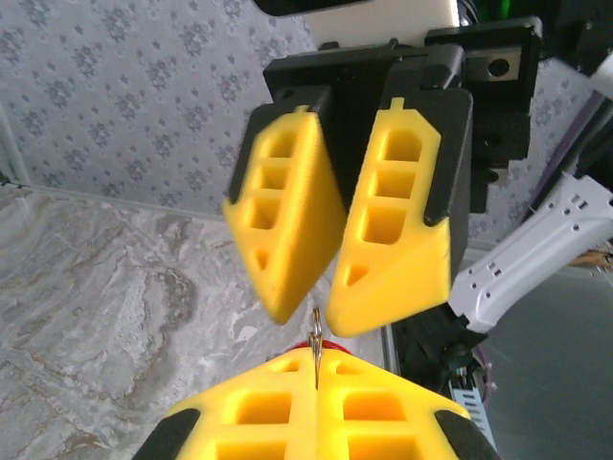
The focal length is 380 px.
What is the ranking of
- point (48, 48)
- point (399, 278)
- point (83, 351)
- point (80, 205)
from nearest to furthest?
1. point (399, 278)
2. point (83, 351)
3. point (48, 48)
4. point (80, 205)

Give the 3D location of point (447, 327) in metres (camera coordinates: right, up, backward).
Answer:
(0.159, -0.112, -0.435)

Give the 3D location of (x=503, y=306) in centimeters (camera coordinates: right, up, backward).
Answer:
(21.6, -8.5, -41.9)

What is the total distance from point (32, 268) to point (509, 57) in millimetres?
656

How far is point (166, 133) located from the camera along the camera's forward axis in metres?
0.673

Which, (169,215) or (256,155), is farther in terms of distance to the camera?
(169,215)

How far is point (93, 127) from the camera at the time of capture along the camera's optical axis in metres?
0.671

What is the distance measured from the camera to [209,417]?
2.44 inches

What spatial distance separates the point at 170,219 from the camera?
684 mm

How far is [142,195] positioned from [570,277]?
89.8cm

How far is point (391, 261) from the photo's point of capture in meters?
0.092

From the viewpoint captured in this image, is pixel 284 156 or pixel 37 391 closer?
pixel 284 156

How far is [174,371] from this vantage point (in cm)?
47.9

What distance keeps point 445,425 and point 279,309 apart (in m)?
0.055

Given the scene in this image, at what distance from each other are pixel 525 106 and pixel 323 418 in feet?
0.385

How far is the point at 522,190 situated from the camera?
0.716m

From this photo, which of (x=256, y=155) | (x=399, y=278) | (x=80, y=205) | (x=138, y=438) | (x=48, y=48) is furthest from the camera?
(x=80, y=205)

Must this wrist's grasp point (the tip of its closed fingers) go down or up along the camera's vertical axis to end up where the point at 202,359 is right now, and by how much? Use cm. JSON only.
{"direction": "down", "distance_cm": 13.6}

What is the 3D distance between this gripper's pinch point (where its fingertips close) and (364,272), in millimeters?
27

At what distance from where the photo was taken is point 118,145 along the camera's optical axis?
692 mm

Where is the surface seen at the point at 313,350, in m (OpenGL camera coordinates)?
(0.001, -0.028, -0.089)

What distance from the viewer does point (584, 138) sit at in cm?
61.8

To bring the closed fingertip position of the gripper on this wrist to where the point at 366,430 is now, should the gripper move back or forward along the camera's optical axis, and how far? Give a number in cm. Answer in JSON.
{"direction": "back", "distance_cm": 3.4}

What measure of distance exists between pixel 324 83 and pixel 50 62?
0.668 metres

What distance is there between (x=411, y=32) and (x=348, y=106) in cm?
3.3

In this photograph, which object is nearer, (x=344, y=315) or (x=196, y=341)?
(x=344, y=315)

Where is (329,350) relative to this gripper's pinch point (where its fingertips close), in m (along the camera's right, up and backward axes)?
(0.003, 0.007, 0.004)
